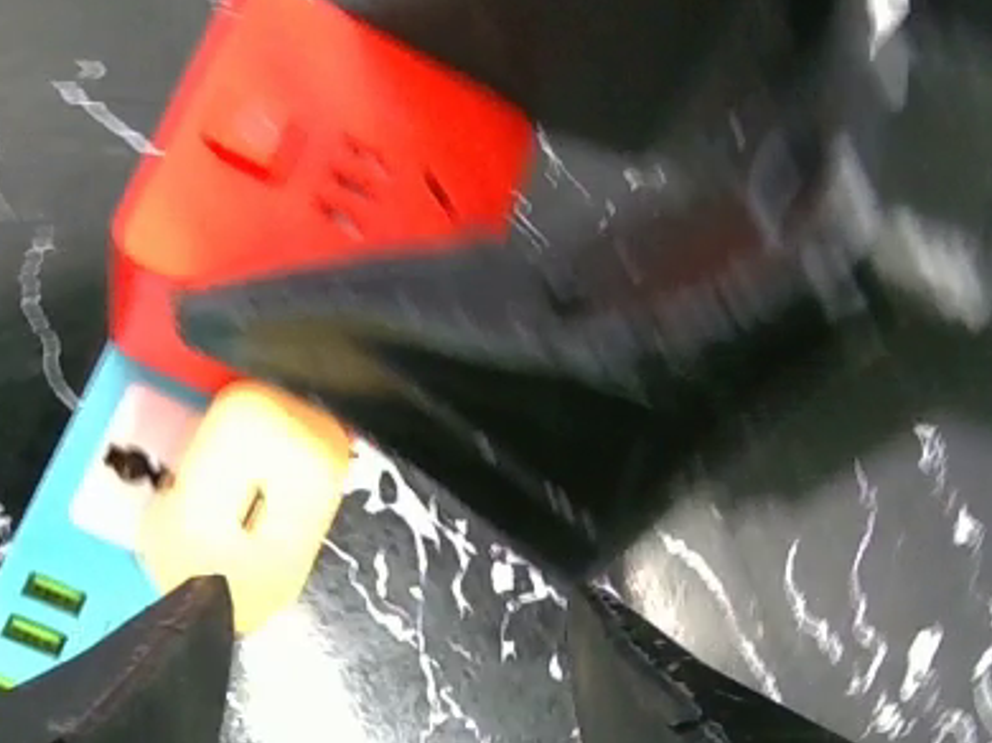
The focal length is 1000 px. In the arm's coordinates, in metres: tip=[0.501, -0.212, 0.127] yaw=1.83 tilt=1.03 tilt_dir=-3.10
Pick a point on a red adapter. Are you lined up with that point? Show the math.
Red adapter: at (321, 146)
Where the gripper would land if it went straight down: (251, 612)
Offset right in the image ≈ -0.011 m (measured in the arm's xy plane; from this camera angle, the point appears right of the landing spot)
Offset up in the image ≈ 0.079 m
Image right, in the arm's axes = (cos(yaw), sin(yaw)) = (cos(1.83), sin(1.83)) = (-0.256, 0.967)
Image up, in the arm's axes = (-sin(yaw), cos(yaw)) = (-0.967, -0.256)
Move = offset right × image right + offset up × image up = -0.011 × (-0.256, 0.967) + 0.079 × (-0.967, -0.256) = (-0.074, -0.031) m
Target = tip + move = (0.501, -0.212) + (-0.074, -0.031) = (0.427, -0.243) m
Distance to move = √((-0.074)² + (-0.031)²) = 0.080 m
Lined up (within 0.02 m)? 0.080 ≥ 0.02, so no
